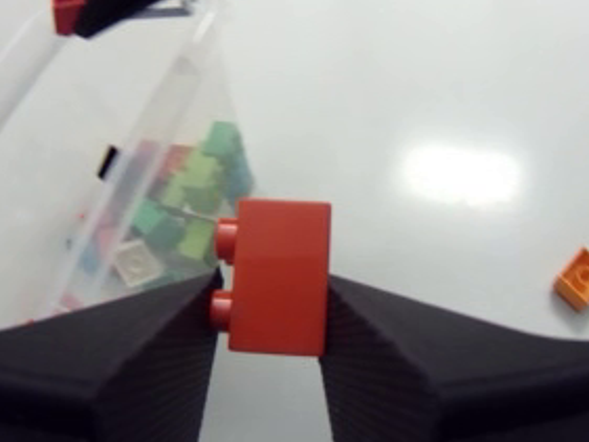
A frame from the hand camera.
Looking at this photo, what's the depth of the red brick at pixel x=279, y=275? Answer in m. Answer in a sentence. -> Looking through the camera, the red brick at pixel x=279, y=275 is about 0.103 metres away.
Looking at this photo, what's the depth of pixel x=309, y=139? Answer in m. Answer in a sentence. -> Looking through the camera, pixel x=309, y=139 is about 0.419 metres away.
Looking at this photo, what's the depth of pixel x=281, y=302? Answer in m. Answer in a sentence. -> Looking through the camera, pixel x=281, y=302 is about 0.103 metres away.
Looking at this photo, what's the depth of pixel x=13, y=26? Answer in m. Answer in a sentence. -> Looking through the camera, pixel x=13, y=26 is about 0.531 metres away.
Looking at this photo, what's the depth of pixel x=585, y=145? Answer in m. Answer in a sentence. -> Looking through the camera, pixel x=585, y=145 is about 0.349 metres away.
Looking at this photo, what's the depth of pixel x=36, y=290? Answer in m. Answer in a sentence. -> Looking through the camera, pixel x=36, y=290 is about 0.360 metres away.
